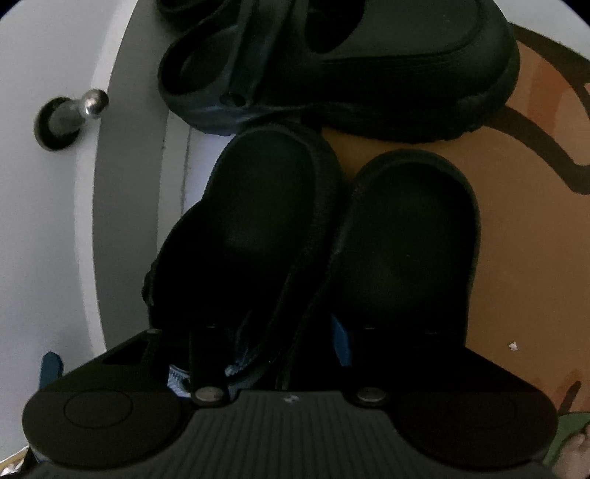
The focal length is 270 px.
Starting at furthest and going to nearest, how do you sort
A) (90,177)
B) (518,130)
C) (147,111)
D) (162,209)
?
1. (162,209)
2. (147,111)
3. (90,177)
4. (518,130)

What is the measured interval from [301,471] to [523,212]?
0.636 ft

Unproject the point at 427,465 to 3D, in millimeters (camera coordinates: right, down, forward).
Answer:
(24, 39, 35)

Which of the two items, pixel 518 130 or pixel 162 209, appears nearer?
pixel 518 130

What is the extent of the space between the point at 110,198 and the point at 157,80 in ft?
0.376

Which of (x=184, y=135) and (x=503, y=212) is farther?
(x=184, y=135)

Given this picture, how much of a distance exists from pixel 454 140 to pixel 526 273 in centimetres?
10.4

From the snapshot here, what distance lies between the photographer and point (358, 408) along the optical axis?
0.052 meters

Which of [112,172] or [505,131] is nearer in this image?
[505,131]

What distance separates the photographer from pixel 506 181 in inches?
5.54

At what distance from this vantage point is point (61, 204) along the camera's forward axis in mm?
146

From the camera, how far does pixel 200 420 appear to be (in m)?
0.047

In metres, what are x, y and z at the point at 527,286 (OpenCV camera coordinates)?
(0.160, 0.024, 0.141)

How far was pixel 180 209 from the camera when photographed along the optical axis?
0.227 m

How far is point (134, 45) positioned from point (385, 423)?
0.926 feet

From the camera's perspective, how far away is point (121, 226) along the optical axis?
0.191 metres

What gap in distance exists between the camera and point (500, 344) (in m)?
0.152

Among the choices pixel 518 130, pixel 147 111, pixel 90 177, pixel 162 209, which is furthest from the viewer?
pixel 162 209

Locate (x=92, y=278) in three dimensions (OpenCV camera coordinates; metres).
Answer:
(-0.162, 0.021, 0.173)

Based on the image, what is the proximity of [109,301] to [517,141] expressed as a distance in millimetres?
333

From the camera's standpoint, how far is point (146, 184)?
8.30 inches

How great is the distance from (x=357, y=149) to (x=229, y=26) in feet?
0.432

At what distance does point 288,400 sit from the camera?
0.182ft
